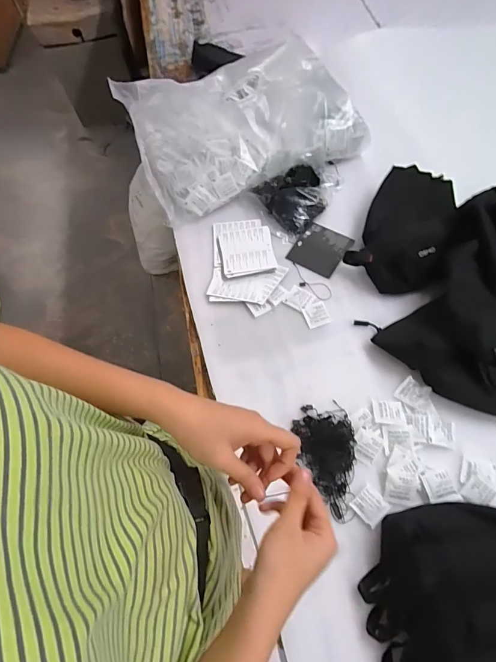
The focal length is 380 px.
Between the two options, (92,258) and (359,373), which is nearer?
(359,373)

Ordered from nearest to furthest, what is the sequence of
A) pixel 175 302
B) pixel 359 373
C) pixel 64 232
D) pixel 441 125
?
1. pixel 359 373
2. pixel 441 125
3. pixel 175 302
4. pixel 64 232

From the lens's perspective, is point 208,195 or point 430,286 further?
point 208,195

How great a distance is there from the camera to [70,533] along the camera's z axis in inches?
8.09

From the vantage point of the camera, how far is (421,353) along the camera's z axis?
1.792 feet

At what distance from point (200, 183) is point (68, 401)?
0.545 metres

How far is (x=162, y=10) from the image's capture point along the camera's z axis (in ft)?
3.712

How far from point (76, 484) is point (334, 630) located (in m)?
0.395

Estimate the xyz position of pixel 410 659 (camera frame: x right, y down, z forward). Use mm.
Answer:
(174, 354, 397)

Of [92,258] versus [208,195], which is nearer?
[208,195]

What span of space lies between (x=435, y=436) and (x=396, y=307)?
21.3 centimetres

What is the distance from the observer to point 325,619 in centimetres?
44.3

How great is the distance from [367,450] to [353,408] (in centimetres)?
6.1

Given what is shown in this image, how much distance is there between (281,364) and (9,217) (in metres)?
1.944

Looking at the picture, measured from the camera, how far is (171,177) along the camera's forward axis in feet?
2.379

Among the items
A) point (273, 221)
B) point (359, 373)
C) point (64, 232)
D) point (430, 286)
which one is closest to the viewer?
point (359, 373)

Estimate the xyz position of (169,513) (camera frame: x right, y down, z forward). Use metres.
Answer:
(-0.064, 0.148, 0.302)

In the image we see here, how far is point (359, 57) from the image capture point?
104.5 cm

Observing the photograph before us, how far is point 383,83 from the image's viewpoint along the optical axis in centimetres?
110.4

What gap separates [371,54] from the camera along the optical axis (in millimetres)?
1043

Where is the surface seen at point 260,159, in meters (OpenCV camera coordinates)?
(0.023, -0.325, 0.722)

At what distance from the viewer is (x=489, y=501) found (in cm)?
47.7

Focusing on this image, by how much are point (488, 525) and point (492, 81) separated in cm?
123.0
